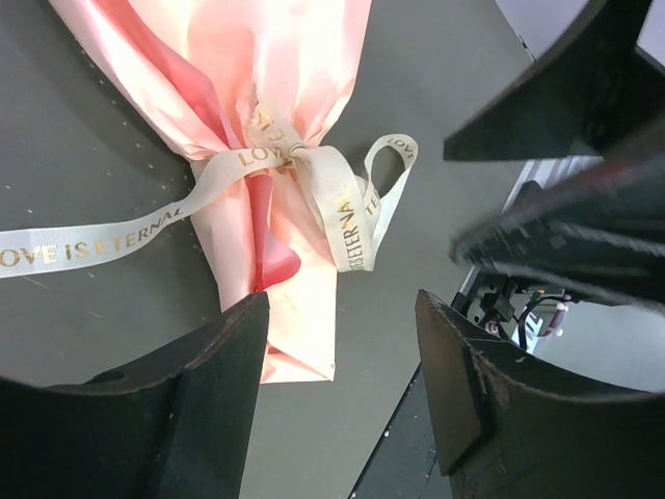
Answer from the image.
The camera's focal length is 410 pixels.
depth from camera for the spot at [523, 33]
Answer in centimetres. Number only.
50.7
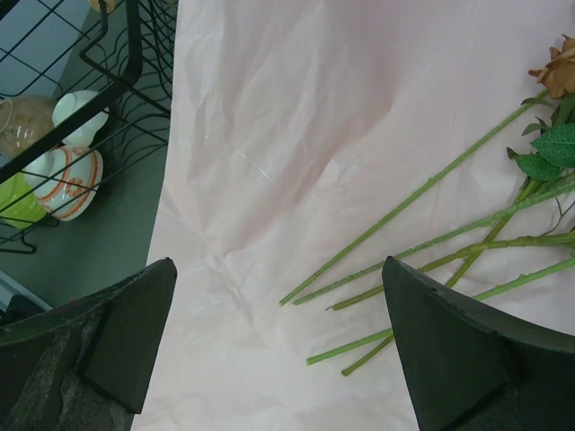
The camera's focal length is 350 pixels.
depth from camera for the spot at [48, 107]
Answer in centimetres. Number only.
56.3
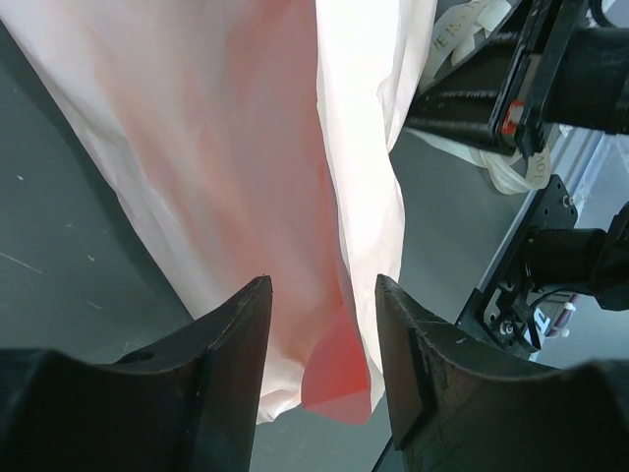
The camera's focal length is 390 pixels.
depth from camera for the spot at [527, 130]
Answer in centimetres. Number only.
23.1
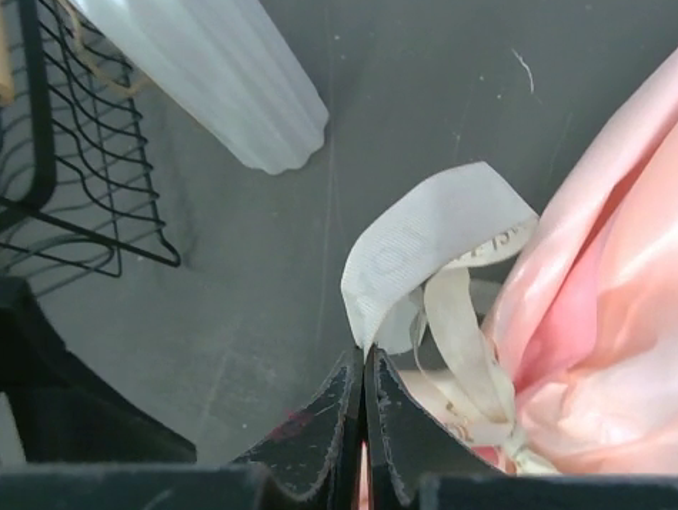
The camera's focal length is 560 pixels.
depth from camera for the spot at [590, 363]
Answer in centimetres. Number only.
27.5
